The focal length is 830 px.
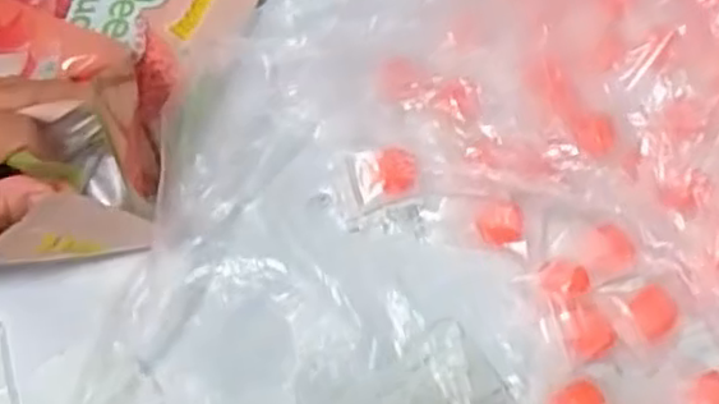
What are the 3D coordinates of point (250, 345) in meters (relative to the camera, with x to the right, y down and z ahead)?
(-0.047, 0.062, 0.366)

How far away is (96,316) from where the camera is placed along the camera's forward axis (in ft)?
1.216

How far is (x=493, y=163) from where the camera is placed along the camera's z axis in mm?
354

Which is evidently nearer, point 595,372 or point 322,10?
point 595,372

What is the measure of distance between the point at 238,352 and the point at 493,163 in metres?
0.137

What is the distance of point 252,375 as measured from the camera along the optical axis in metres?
0.360

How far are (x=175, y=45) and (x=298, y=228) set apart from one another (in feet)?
0.401

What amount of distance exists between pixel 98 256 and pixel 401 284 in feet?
0.455

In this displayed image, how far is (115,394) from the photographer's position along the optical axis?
13.98 inches

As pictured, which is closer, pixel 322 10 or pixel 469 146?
pixel 469 146

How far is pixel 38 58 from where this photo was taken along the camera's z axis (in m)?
0.424

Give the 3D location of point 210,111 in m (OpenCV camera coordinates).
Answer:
(-0.073, -0.044, 0.402)

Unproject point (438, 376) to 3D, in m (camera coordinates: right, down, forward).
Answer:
(0.033, 0.073, 0.360)

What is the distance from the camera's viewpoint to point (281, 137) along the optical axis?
1.326 ft

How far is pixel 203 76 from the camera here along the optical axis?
40.9 centimetres

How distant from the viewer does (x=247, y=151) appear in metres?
0.403

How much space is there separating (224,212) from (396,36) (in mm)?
116

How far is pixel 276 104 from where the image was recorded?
0.403 metres

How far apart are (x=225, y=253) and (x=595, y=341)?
16.6 cm

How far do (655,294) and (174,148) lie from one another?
0.221 m
